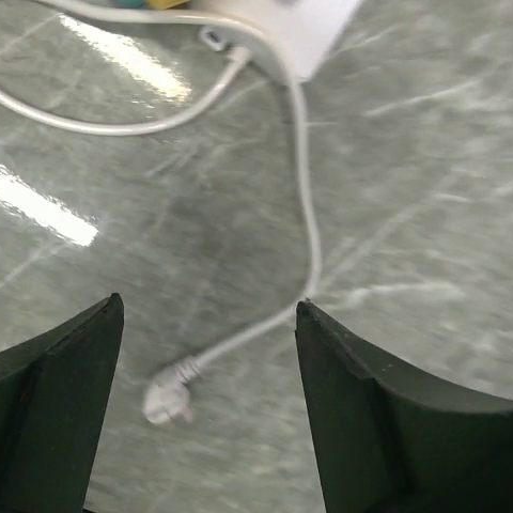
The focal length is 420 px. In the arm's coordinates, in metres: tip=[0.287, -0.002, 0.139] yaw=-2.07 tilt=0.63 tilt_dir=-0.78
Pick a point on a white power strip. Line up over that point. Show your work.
White power strip: at (306, 27)
Spot straight below the gripper: (177, 229)
Error right in the picture: about 0.068 m
Error up in the picture: about 0.117 m
Picture right, in the arm's axes = (cos(yaw), sin(yaw)) = (cos(-2.07), sin(-2.07)) = (-0.479, -0.878)
Picture up, in the arm's axes = (-sin(yaw), cos(yaw)) = (0.878, -0.479)
Move = error right * picture right + error up * picture up = 0.068 * (-0.479, -0.878) + 0.117 * (0.878, -0.479) = (0.070, -0.116) m
Target = tip + move = (0.287, -0.002) + (0.070, -0.116) = (0.357, -0.118) m
Length of the move = sqrt(0.070^2 + (-0.116)^2) = 0.135 m
Lined up before the move (within 0.02 m)? 0.135 >= 0.02, so no
